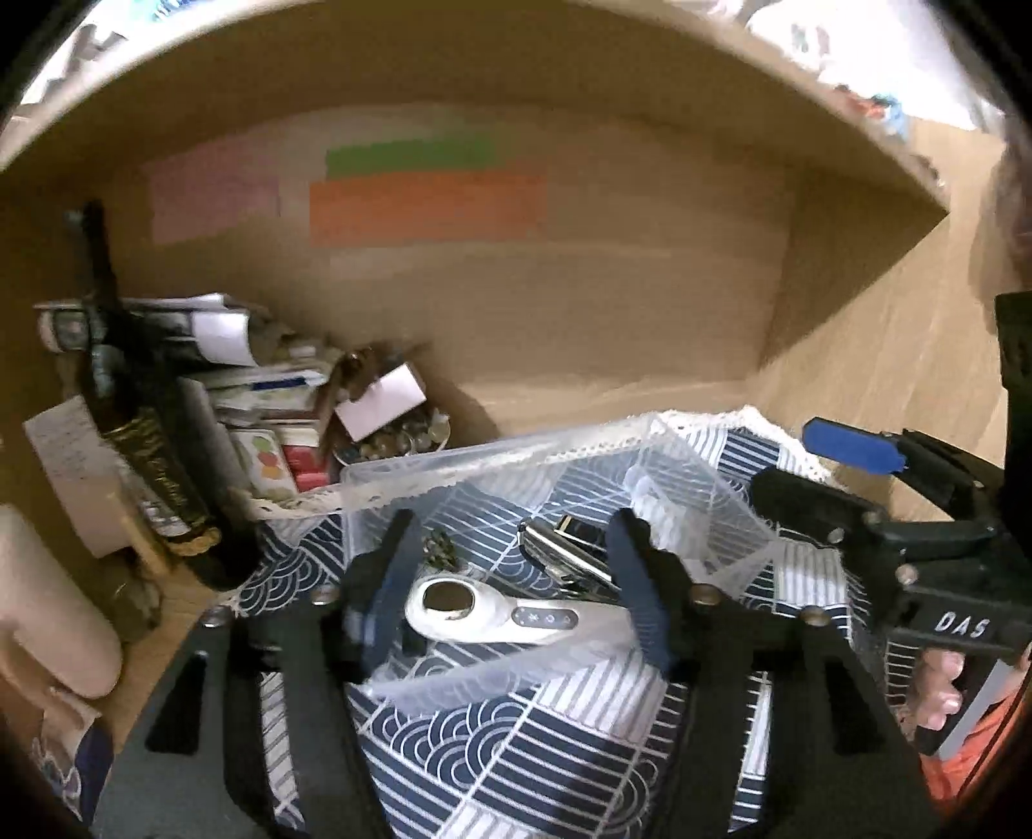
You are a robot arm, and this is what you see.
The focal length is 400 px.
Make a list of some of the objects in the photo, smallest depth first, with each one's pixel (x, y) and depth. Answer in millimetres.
- white handheld device: [446, 607], 210 mm
- green sticky note: [467, 151], 274 mm
- orange sticky note: [393, 208], 288 mm
- white paper card: [400, 390], 307 mm
- clear plastic bin: [480, 495], 337 mm

